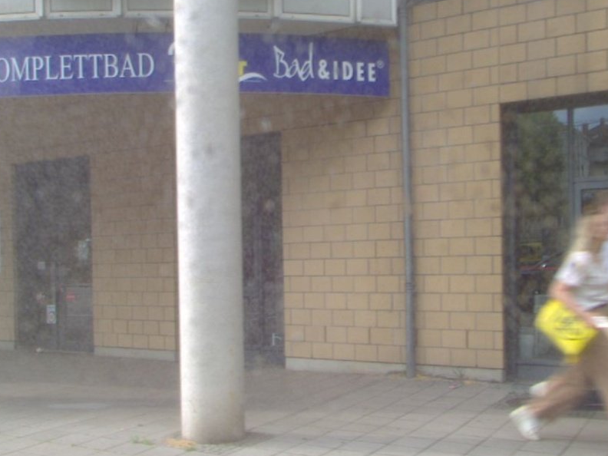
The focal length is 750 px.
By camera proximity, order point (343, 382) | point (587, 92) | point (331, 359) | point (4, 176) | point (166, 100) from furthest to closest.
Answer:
1. point (4, 176)
2. point (166, 100)
3. point (331, 359)
4. point (343, 382)
5. point (587, 92)

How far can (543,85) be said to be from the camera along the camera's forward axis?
819cm

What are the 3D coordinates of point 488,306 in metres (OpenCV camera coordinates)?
(2.03, 0.84, 8.41)

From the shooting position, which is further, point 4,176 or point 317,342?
point 4,176

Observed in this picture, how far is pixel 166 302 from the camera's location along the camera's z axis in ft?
34.9

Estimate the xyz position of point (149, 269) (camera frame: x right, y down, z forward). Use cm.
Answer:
(-226, 57, 1083)

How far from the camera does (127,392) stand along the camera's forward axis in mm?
8004

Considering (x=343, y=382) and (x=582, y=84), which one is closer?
(x=582, y=84)

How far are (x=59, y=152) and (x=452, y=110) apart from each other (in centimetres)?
633

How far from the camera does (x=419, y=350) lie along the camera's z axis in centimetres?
875

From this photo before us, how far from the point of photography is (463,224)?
8589 mm

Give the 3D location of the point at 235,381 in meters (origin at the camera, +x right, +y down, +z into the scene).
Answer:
(-0.53, 1.14, 5.73)

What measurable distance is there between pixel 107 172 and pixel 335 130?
3.86 m

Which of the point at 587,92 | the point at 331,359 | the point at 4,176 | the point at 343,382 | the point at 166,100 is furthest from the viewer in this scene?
the point at 4,176

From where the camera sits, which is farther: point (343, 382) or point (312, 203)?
point (312, 203)

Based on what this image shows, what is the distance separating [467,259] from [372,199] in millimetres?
1342

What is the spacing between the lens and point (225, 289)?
225 inches

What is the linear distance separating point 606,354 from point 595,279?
52 centimetres

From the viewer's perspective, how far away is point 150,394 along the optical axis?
789cm

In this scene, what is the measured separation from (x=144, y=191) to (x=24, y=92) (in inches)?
114

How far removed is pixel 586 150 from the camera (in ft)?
39.4

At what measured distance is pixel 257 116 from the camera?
385 inches

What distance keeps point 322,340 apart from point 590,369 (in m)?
4.35
